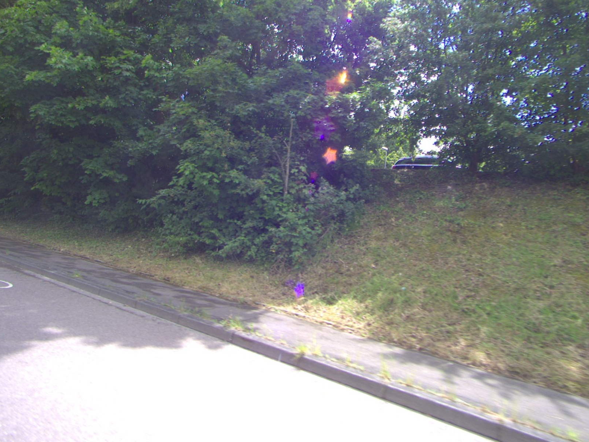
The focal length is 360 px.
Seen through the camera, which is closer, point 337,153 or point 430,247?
point 430,247

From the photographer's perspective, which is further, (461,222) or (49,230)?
(49,230)

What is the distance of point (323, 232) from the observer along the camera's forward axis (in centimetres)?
967

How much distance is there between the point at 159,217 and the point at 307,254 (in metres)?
5.20

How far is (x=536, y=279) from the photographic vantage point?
648cm

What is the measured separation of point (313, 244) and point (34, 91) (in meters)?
8.96

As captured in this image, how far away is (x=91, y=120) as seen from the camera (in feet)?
32.8

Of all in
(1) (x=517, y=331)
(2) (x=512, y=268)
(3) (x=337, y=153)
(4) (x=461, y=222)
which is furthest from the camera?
(3) (x=337, y=153)

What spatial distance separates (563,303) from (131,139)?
11.0 metres

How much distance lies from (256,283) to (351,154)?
4477 mm

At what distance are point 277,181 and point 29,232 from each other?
955 centimetres

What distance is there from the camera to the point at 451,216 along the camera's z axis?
928 centimetres

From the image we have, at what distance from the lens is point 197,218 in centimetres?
898

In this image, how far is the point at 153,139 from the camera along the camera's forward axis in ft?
34.3

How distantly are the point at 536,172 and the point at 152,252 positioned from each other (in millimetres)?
10895

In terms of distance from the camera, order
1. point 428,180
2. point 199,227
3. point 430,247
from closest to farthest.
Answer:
point 430,247, point 199,227, point 428,180

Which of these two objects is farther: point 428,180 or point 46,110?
point 428,180

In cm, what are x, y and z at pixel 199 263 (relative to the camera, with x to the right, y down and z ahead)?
(-228, 99, 877)

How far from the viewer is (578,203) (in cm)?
888

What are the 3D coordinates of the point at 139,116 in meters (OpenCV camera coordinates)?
(-4.53, -2.95, 10.82)

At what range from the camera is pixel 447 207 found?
9868 millimetres

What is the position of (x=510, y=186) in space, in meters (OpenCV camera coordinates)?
(6.22, -0.95, 10.40)

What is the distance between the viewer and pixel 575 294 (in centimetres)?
591
